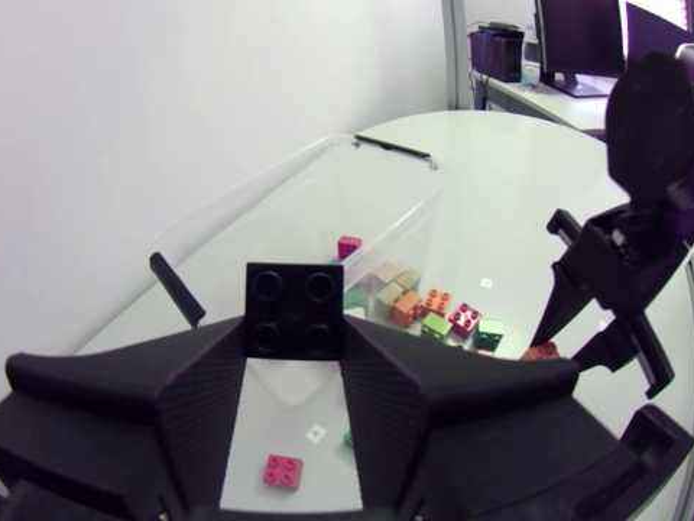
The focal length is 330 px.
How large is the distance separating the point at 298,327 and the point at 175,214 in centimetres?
49.5

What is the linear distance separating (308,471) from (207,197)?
476mm

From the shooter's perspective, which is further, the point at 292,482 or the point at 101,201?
the point at 101,201

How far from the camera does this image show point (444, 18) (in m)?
0.74

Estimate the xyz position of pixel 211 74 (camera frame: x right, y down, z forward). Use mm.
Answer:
(-222, -319, 461)

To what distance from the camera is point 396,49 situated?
935 mm

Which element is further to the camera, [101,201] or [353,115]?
[353,115]

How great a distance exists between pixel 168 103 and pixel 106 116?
0.11 m

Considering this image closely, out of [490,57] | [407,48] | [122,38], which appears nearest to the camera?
[122,38]

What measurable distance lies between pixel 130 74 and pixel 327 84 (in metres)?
0.48

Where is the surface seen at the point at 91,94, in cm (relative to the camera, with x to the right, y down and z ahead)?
(-34.2, -22.6, 30.4)

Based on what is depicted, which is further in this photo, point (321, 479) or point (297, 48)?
point (297, 48)

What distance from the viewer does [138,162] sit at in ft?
1.34

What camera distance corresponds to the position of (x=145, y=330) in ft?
1.37

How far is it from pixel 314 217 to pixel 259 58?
0.36 meters

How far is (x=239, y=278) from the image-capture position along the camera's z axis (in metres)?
0.38

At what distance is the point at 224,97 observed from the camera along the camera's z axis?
0.50 m

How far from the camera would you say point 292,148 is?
69.1 centimetres

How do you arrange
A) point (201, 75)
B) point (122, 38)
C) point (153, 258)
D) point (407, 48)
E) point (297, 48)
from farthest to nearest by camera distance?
point (407, 48), point (297, 48), point (201, 75), point (122, 38), point (153, 258)

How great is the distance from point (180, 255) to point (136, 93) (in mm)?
282

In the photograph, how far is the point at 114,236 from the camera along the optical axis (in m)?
0.41

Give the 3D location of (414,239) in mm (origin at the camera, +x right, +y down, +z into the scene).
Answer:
(69, -21, 330)

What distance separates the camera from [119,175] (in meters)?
0.39
